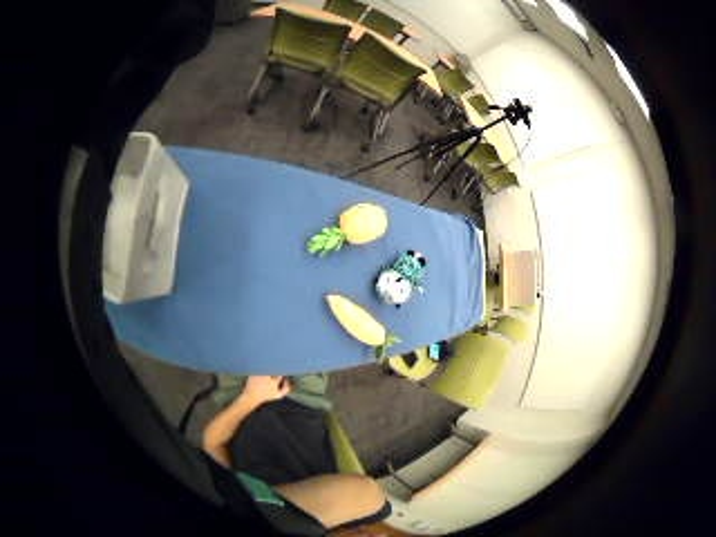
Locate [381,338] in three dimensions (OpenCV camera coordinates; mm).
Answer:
(39, 175, 344)

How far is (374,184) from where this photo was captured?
4.306ft

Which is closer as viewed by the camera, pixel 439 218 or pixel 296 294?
pixel 296 294

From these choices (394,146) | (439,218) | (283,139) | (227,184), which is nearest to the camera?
(227,184)

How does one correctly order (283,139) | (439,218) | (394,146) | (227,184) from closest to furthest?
1. (227,184)
2. (439,218)
3. (283,139)
4. (394,146)

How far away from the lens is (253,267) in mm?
277

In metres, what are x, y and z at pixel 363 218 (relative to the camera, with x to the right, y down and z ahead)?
(0.000, -0.080, 0.332)

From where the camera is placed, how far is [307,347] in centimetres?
31.5

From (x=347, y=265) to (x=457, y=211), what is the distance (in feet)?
6.794

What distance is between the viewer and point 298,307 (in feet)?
1.035

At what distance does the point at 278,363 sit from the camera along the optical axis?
278mm

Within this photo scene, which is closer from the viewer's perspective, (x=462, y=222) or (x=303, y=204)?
(x=303, y=204)

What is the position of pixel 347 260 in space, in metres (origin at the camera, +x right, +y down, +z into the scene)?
(-0.035, 0.005, 0.383)

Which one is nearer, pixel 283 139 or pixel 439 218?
pixel 439 218

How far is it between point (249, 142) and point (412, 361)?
171.9 cm

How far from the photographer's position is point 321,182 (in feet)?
1.185

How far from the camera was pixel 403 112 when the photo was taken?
5.341 feet

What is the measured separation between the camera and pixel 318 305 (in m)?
0.338

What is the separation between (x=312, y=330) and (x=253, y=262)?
0.578ft

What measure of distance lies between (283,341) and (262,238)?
0.668 ft

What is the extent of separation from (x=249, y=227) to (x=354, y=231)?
206 millimetres

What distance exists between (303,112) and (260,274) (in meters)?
1.412

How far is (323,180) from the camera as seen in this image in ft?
1.195
